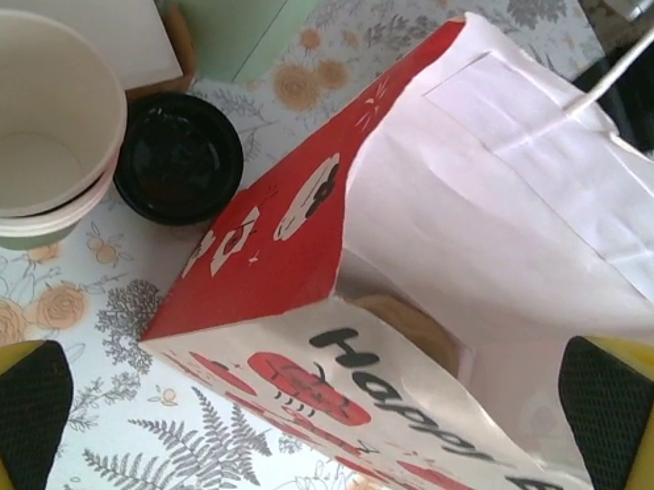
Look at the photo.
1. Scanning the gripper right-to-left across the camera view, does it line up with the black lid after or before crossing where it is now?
after
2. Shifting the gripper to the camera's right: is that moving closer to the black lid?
no
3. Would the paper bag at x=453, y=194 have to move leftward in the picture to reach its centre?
yes
